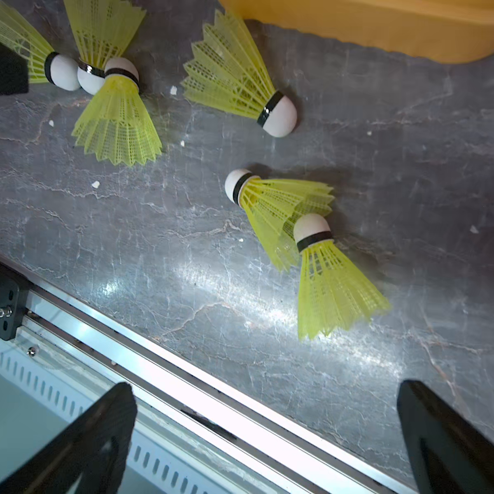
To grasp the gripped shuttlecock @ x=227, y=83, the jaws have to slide left.
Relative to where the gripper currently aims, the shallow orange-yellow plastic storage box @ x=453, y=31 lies 9.7 centimetres to the right and 11.5 centimetres up.
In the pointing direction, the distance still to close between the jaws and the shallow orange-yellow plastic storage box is 11.3 centimetres.
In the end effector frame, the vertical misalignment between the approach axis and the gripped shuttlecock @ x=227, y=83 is 9.4 centimetres up.
